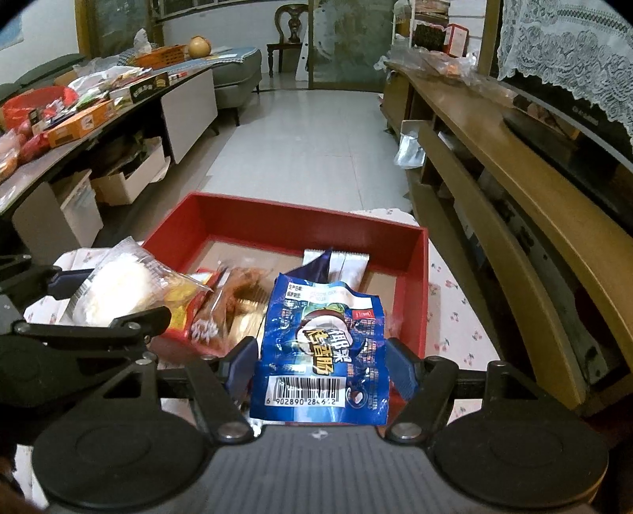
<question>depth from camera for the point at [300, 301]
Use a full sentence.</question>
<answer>Along the camera's viewing axis, the point at [300, 301] is 15.8 centimetres out.</answer>
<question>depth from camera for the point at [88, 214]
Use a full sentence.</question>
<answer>Along the camera's viewing axis, the point at [88, 214] is 54.8 centimetres out.</answer>
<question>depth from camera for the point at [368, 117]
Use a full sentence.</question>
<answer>Along the camera's viewing axis, the point at [368, 117] is 158.1 centimetres out.</answer>
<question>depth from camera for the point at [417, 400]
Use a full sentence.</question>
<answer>Along the camera's viewing axis, the point at [417, 400] is 6.8 centimetres out.</answer>
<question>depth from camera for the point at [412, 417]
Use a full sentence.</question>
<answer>Along the camera's viewing axis, the point at [412, 417] is 6.1 centimetres out.</answer>
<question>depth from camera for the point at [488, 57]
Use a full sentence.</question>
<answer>Along the camera's viewing axis, the point at [488, 57] is 55.3 centimetres out.</answer>
